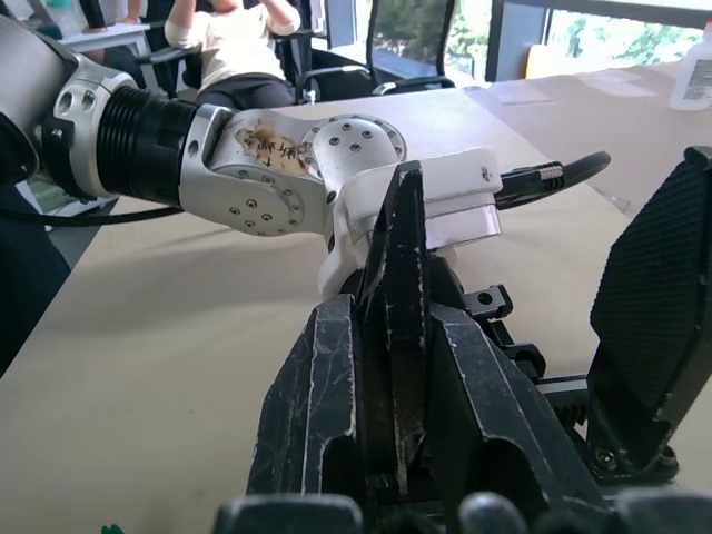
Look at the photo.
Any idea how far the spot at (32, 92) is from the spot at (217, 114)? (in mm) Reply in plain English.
Measured point to point, the spot at (32, 92) and the spot at (217, 114) are 82 millimetres apart.
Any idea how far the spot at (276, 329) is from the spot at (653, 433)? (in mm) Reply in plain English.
Measured point to point, the spot at (276, 329) and the spot at (653, 433) are 183 millimetres apart.
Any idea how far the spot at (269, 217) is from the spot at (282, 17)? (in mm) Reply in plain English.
Measured point to point, the spot at (269, 217) and the spot at (282, 17) are 1781 millimetres apart.
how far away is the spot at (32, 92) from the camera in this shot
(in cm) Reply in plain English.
The spot at (32, 92) lies at roughly 19.9 centimetres from the camera.
